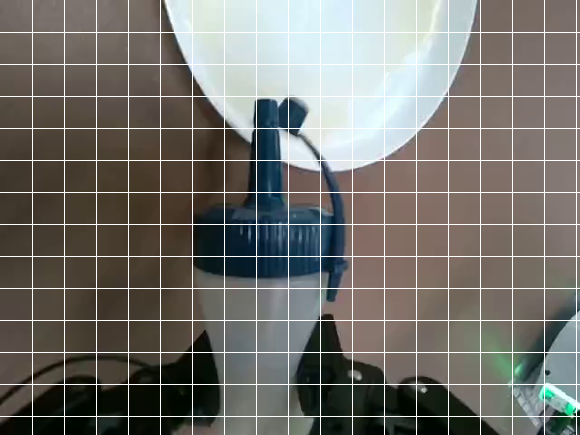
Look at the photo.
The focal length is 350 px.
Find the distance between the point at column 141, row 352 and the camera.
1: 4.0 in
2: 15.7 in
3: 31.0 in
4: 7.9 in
4

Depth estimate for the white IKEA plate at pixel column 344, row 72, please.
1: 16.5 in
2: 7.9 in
2

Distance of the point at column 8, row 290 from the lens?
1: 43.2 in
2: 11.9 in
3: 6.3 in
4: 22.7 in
3

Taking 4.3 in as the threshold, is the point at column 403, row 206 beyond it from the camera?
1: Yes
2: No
1

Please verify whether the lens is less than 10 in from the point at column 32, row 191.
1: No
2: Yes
2

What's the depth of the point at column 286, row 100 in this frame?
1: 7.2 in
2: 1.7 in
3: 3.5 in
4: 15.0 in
1

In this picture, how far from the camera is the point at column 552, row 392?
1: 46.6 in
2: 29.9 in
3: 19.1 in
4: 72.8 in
3

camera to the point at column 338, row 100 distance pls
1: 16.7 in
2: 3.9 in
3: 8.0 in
3

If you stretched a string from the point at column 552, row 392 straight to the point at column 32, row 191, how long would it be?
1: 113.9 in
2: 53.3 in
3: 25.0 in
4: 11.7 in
3

